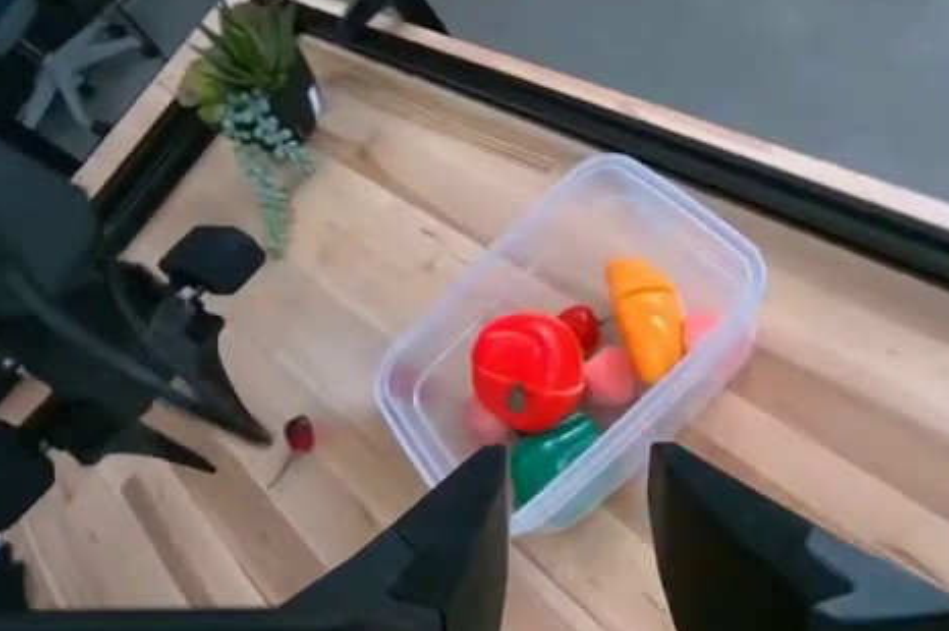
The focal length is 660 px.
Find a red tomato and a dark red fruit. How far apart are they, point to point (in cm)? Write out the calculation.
Red tomato: at (526, 355), depth ≈ 32.2 cm
Dark red fruit: at (300, 438), depth ≈ 43.9 cm
Offset in the image plane ≈ 16.0 cm
Depth offset = 43.9 - 32.2 = 11.7 cm
Straight-line distance = √(offset in the image plane² + depth offset²) = √(16.0² + 11.7²) = 19.8 cm
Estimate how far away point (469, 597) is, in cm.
6.9
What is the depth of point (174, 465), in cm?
49.9
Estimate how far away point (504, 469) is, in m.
0.096
